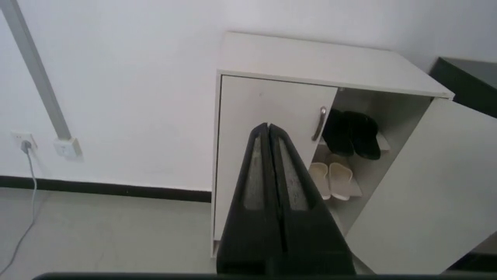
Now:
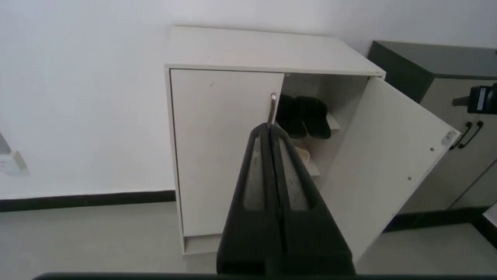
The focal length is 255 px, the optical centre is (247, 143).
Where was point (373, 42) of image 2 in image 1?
[439, 59]
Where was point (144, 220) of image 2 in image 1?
[178, 217]
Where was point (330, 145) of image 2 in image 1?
[378, 166]
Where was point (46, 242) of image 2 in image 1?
[90, 224]
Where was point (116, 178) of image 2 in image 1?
[157, 173]
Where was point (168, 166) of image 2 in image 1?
[206, 168]
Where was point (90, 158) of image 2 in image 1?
[136, 151]
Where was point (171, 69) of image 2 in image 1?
[222, 75]
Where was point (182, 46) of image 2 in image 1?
[235, 52]
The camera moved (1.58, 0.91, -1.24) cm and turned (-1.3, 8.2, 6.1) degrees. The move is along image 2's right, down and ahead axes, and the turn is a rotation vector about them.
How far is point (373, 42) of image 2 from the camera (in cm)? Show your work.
Match in image 1: (439, 59)
Lens distortion: small
Corrected for the turn = (439, 59) rotated by (1.3, -8.2, -6.1) degrees = (379, 44)
Shift in x = 379 − 373 = 6 px, too small to triangulate
Depth by eye ≈ 82.6 cm
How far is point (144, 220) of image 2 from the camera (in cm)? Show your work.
Match in image 1: (178, 217)
Lens distortion: small
Corrected for the turn = (178, 217) rotated by (1.3, -8.2, -6.1) degrees = (146, 223)
Shift in y = 223 − 220 = 3 px, too small to triangulate
Depth by eye ≈ 105.5 cm
